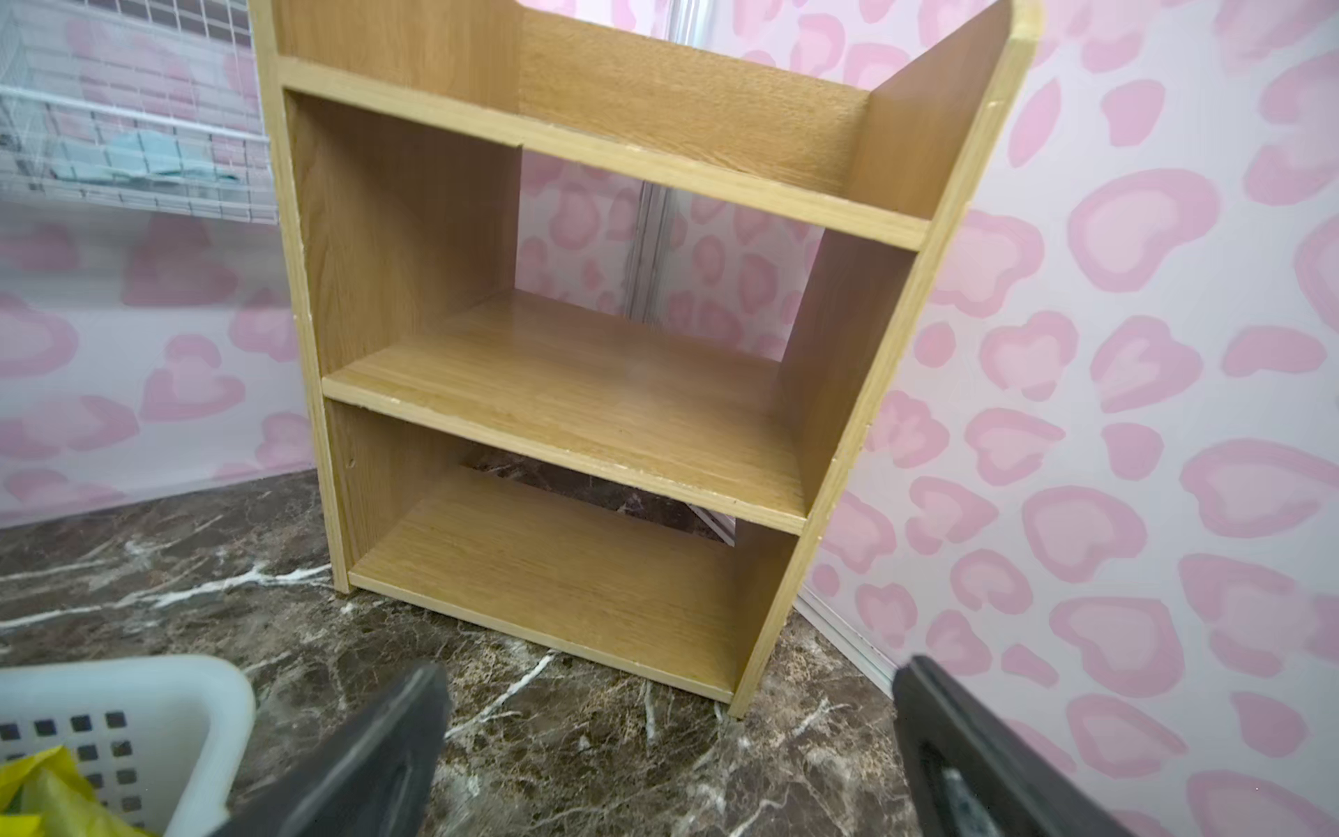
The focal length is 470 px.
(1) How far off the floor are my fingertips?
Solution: The tips are 23.8 centimetres up.
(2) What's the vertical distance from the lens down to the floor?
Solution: It's 32.4 centimetres up.
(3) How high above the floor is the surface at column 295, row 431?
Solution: It's 1.7 centimetres up.
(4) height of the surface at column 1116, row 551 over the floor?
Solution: Its height is 16.3 centimetres.
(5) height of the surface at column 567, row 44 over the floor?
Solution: Its height is 38.8 centimetres.
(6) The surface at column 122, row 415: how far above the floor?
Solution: Its height is 5.1 centimetres.
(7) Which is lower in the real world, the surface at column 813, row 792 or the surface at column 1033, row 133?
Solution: The surface at column 813, row 792 is lower.
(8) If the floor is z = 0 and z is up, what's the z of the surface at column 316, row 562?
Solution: It's 0.0 centimetres up.
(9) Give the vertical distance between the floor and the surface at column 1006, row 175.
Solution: It's 37.3 centimetres up.
